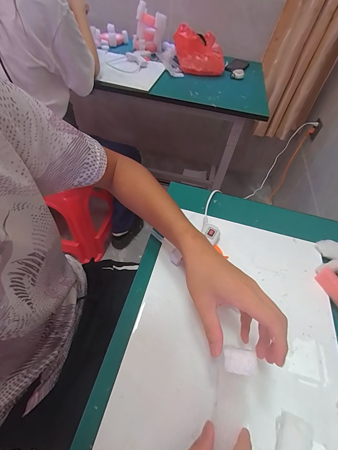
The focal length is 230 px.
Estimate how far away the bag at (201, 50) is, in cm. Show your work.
Edge pixels: (185, 23), (185, 73)
True size ≈ 21.9 cm
Apparent size = 73 − 23 = 50 px
Depth = focal length × true size / apparent size = 230 × 21.9 / 50 = 100.7 cm
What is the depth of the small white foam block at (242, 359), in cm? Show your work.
Edge pixels: (223, 361), (257, 361)
True size ≈ 3.2 cm
Apparent size = 257 − 223 = 34 px
Depth = focal length × true size / apparent size = 230 × 3.2 / 34 = 21.6 cm
